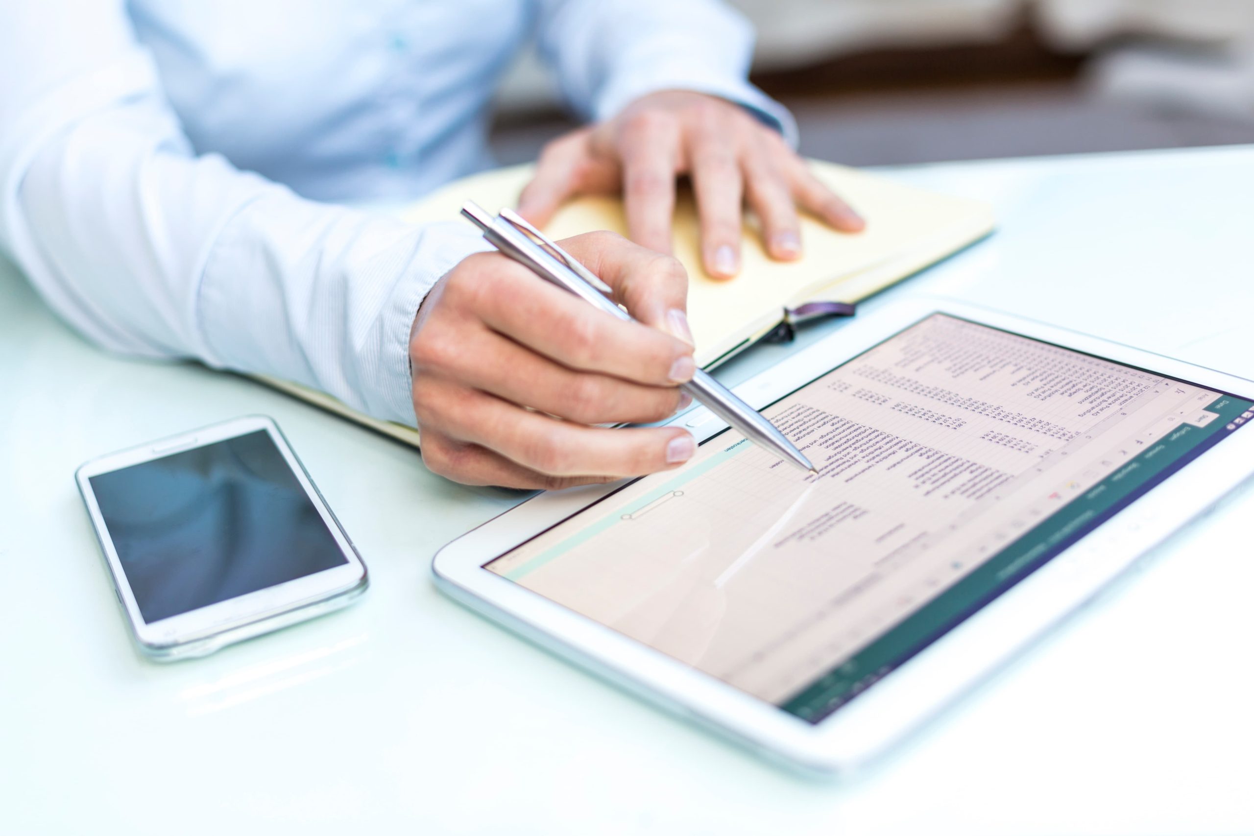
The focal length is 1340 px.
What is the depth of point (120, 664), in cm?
38.2
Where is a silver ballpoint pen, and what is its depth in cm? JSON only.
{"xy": [597, 294], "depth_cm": 40.3}
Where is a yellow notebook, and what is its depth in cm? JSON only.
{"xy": [760, 276], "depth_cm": 51.8}
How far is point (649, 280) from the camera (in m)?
0.411
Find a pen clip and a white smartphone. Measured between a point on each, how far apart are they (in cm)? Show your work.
Pen clip: pixel (554, 250), depth ≈ 40.8 cm
White smartphone: pixel (216, 538), depth ≈ 41.1 cm
Difference in the image plane ≈ 13.6 cm
Depth difference = 41.1 − 40.8 = 0.3 cm
Straight-line distance = √(difference in the image plane² + depth difference²) = √(13.6² + 0.3²) = 13.6 cm
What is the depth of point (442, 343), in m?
0.405
